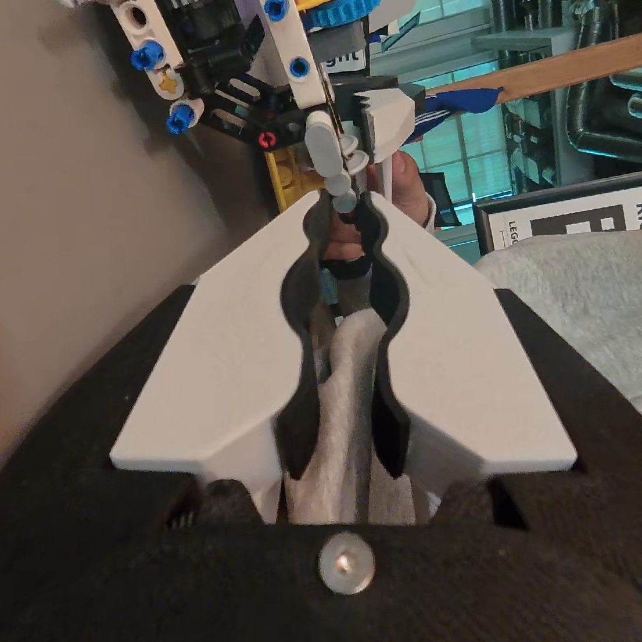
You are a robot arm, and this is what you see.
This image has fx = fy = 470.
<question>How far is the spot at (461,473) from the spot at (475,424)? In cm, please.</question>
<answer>~0.7 centimetres</answer>
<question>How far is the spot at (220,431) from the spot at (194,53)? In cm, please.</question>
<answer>~10.6 centimetres</answer>
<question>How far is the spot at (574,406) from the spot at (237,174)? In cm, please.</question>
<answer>~17.2 centimetres</answer>
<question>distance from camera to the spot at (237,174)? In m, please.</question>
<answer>~0.204 metres</answer>
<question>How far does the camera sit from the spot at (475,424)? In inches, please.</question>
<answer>~2.8 inches</answer>
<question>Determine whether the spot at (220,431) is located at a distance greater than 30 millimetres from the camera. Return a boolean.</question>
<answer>true</answer>
